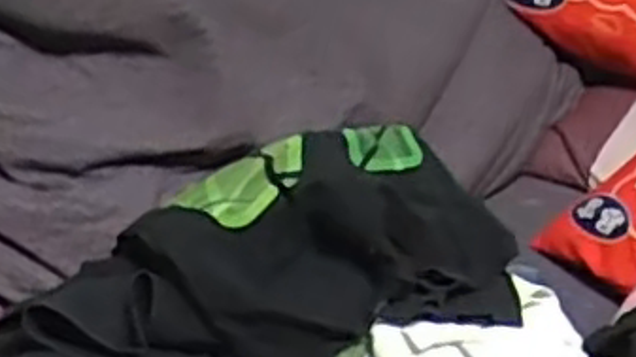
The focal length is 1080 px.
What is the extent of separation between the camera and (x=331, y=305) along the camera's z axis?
843 millimetres

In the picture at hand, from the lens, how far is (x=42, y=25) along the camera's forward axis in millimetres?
881

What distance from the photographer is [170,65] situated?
3.037ft

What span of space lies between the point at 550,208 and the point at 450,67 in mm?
198

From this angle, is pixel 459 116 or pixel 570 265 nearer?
pixel 570 265

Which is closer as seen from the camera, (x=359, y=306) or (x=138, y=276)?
(x=138, y=276)

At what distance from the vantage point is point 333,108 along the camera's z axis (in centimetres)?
100.5

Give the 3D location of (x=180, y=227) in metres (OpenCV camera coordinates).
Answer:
(-0.098, 0.035, 0.784)

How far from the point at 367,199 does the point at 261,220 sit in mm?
102

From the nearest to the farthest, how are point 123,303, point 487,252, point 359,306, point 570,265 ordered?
point 123,303 < point 359,306 < point 487,252 < point 570,265

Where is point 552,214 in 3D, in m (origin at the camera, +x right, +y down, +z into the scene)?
(0.263, 0.040, 1.200)

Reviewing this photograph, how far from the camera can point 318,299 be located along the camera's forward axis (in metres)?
0.838

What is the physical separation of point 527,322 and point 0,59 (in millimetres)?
474

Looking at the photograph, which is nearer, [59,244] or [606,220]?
[59,244]

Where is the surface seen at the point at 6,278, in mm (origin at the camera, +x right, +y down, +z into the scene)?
(-241, 78, 861)

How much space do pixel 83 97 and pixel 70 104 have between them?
0.013 metres

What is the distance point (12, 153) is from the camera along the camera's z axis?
33.87 inches

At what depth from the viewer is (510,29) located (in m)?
1.255

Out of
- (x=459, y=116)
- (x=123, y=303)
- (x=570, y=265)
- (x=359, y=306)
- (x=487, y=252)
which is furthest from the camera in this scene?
(x=459, y=116)

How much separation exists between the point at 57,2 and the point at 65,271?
0.210 metres

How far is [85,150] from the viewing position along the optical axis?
2.949ft

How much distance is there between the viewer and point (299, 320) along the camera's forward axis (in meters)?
0.829

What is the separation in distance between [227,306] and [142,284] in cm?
6.6
